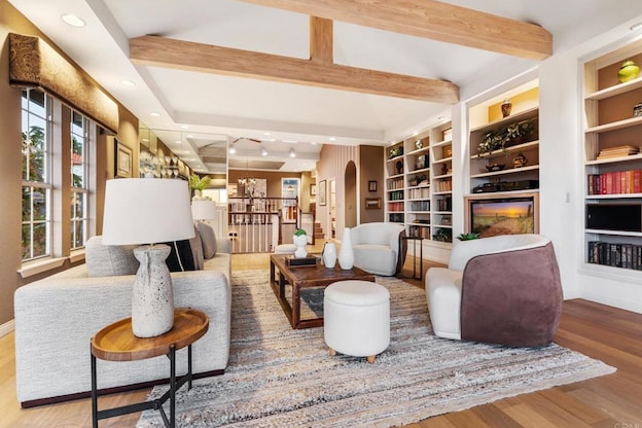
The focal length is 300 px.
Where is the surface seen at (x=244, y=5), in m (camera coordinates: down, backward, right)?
(-2.45, -3.53, -0.90)

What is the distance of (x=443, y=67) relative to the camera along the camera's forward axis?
450 centimetres

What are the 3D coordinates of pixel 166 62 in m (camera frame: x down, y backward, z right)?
(-1.73, -3.42, -1.76)

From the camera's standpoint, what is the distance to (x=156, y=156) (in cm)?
658

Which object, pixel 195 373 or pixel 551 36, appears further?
pixel 551 36

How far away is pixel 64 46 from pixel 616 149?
570 centimetres

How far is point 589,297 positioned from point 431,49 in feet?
12.0

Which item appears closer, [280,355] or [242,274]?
[280,355]

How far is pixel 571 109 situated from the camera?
3264 millimetres

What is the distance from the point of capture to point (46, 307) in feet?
4.86

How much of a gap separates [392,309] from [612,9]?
346cm

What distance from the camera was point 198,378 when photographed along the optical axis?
1.76 metres

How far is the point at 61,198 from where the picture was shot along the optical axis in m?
3.21

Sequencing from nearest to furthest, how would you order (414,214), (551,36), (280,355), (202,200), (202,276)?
(202,276) → (280,355) → (551,36) → (202,200) → (414,214)

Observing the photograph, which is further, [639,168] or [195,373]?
[639,168]

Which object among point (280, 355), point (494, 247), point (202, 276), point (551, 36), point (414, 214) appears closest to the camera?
point (202, 276)

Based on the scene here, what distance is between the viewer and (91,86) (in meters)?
3.44

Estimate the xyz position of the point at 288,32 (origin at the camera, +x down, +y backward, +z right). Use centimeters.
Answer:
(-248, -410, -44)

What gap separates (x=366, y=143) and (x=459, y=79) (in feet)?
9.54

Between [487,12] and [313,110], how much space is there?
3.44m

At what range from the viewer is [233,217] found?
822 centimetres

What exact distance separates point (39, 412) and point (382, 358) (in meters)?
1.87

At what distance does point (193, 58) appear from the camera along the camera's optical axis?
350 centimetres
